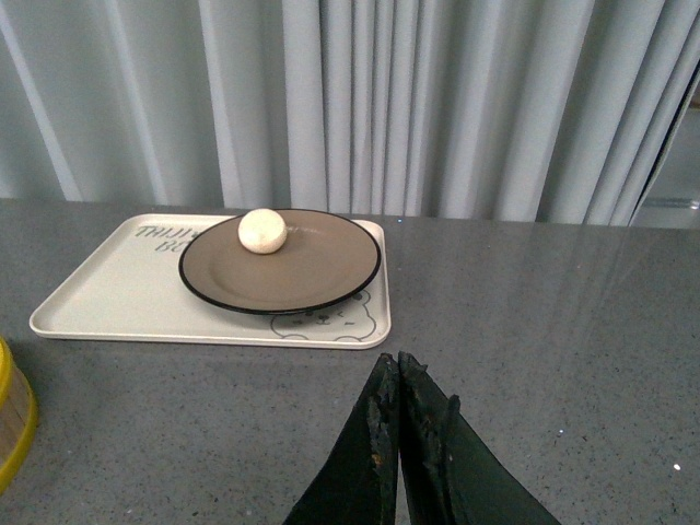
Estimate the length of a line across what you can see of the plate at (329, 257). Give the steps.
True size ≈ 22.4 cm
Edges: (179, 261), (380, 261)
Size in pixels = 380 − 179 = 201 px
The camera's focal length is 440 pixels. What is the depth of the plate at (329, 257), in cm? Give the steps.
Distance from the camera = focal length × true size / size in pixels = 440 × 22.4 / 201 = 49.0 cm
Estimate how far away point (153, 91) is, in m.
0.604
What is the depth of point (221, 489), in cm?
30.8
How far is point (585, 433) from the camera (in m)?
0.354
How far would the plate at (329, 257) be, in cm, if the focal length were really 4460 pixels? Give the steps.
Distance from the camera = focal length × true size / size in pixels = 4460 × 22.4 / 201 = 497.0 cm
